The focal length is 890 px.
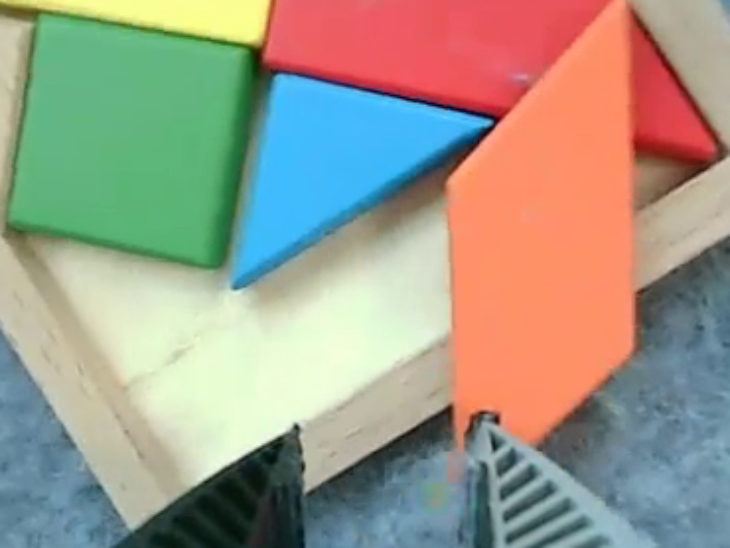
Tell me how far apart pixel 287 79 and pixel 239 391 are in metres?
0.050

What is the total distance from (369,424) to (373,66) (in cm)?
5.6

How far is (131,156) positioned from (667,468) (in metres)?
0.097

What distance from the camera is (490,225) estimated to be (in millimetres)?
128

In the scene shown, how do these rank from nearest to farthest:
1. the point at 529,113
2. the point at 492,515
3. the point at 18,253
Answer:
the point at 492,515
the point at 529,113
the point at 18,253

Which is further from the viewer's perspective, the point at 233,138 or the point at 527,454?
the point at 233,138

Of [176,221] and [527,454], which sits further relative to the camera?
[176,221]

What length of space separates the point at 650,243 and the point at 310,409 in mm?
59

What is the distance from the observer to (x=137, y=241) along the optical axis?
142mm

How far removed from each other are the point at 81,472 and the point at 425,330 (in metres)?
0.066

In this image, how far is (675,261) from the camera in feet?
0.433

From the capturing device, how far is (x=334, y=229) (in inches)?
5.63

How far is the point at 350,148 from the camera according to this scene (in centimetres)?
13.6

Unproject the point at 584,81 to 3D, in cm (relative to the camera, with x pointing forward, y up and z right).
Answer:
(12.5, 2.6, 3.0)

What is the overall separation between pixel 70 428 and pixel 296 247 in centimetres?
4.9

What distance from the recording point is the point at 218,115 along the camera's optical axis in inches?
5.48

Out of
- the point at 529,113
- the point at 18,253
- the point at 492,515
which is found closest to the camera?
the point at 492,515

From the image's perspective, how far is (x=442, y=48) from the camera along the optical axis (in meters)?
0.134

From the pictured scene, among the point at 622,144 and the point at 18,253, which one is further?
the point at 18,253

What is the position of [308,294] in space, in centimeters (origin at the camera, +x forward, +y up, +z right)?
(14.5, -0.3, -0.9)

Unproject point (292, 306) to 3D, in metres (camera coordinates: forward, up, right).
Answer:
(0.145, -0.005, -0.012)

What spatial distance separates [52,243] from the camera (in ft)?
0.492

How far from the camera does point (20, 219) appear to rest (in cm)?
14.5
